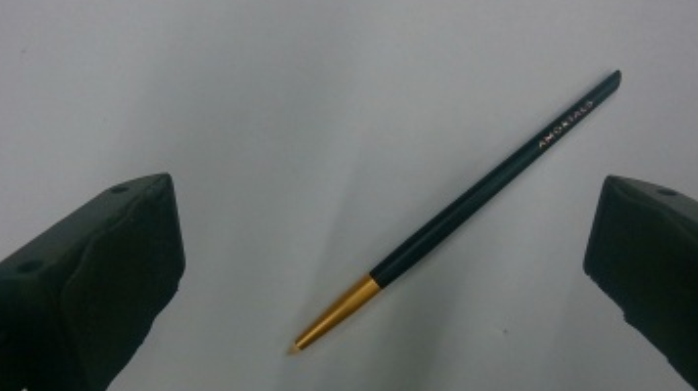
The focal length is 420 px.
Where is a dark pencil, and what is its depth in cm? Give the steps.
Location: (458, 212)
Endpoints: (292, 352), (620, 74)
Apparent span = √((620 − 292)² + (352 − 74)²) = 430 px
Physical span ≈ 14.8 cm
Distance = focal length × physical span ÷ apparent span = 420 × 14.8 ÷ 430 = 14.5 cm
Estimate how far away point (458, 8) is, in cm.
14.8
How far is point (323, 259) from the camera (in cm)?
15.0
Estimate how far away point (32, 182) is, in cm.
15.8
